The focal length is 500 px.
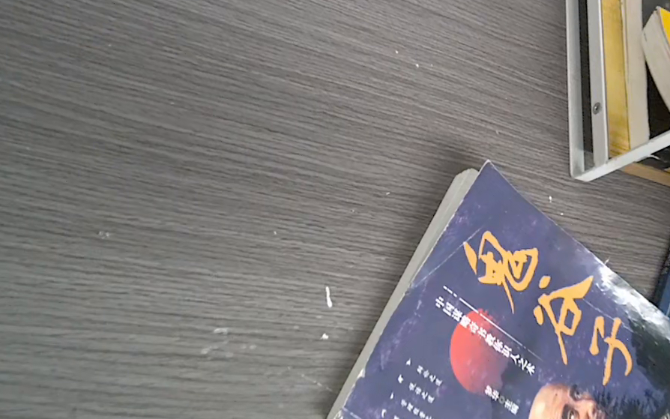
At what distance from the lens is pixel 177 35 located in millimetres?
275

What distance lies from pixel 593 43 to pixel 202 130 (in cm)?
26.3

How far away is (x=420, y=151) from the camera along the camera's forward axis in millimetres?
299

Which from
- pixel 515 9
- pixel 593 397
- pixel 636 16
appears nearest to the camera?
pixel 593 397

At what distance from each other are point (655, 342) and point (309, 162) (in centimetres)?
23.4

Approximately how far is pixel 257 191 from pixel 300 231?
29 mm

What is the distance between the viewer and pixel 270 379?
24.7 cm

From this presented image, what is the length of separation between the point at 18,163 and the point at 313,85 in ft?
0.452

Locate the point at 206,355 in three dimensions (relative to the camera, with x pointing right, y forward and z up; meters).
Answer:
(-0.054, 0.242, -0.060)

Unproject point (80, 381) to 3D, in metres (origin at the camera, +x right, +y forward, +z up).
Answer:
(-0.098, 0.228, -0.064)

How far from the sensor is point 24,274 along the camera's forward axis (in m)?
0.232

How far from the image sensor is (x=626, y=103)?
308 mm

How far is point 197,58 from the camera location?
0.902 feet

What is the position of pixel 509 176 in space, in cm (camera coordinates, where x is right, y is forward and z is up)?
(11.5, 31.3, 2.1)

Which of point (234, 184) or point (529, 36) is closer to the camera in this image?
point (234, 184)

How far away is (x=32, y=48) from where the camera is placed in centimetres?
25.5

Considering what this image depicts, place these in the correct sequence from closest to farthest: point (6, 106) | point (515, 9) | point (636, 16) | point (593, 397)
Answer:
point (6, 106) < point (593, 397) < point (636, 16) < point (515, 9)

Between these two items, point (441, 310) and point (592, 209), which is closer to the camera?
point (441, 310)

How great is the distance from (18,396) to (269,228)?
112mm

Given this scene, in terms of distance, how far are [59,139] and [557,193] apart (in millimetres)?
281

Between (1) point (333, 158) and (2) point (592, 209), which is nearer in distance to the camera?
(1) point (333, 158)

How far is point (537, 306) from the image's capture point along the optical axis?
0.890 feet

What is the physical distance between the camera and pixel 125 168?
9.95 inches
